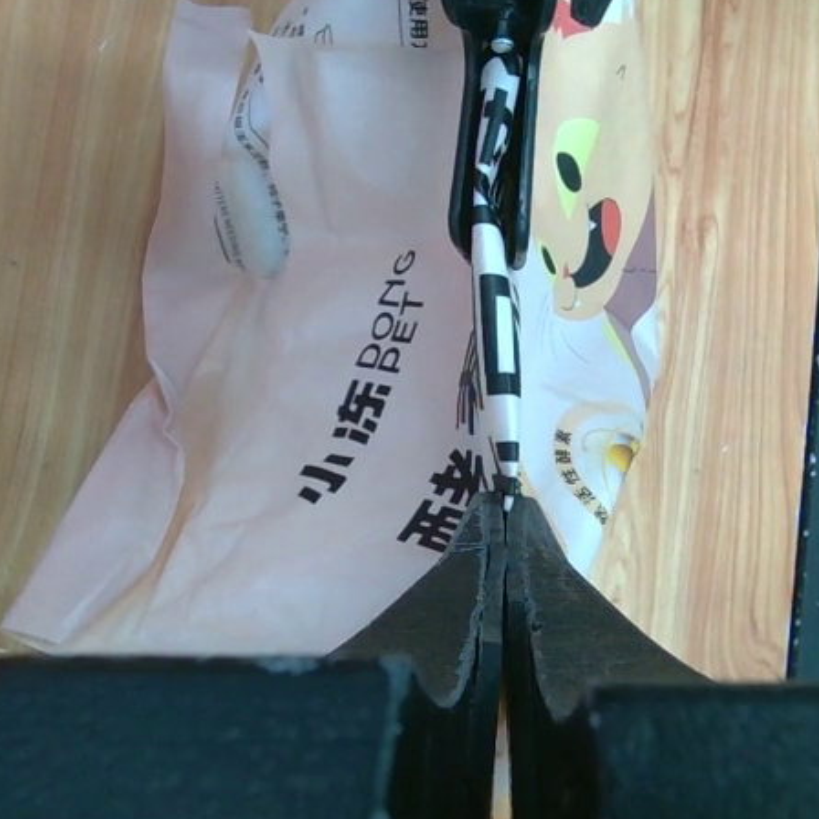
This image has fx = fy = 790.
Operator check: the litter bag near column 286, row 478 left or right of TCP? Tell me briefly.

Pretty sure it's left.

how much further forward from the gripper tips to the litter bag near column 286, row 478
Tell me briefly.

0.8 inches more.

